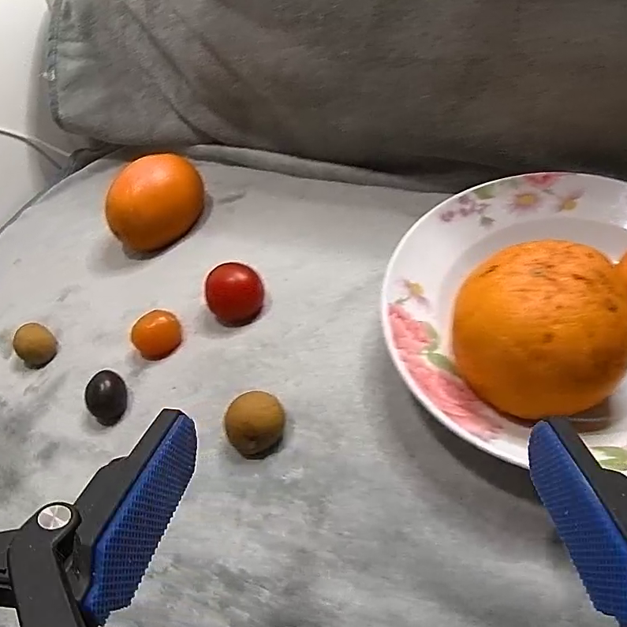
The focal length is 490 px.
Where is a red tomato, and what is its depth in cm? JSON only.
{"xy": [235, 291], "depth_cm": 24.4}
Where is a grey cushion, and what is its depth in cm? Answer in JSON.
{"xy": [362, 614], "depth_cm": 13.9}
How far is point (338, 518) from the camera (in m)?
0.169
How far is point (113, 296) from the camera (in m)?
0.291
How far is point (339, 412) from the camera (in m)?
0.205
